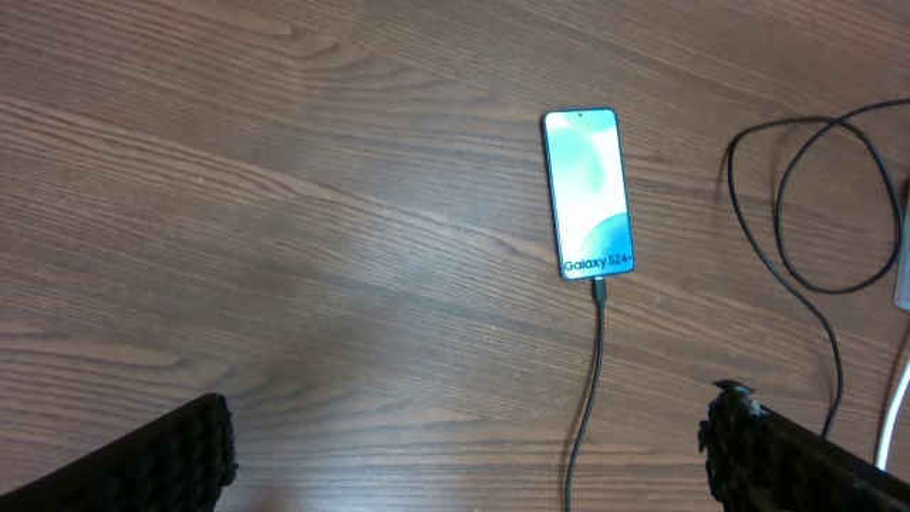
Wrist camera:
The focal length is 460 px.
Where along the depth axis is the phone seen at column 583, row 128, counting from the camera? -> 430 millimetres.
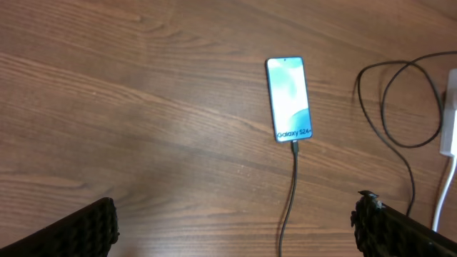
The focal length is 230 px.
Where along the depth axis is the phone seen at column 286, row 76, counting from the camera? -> 435 millimetres.
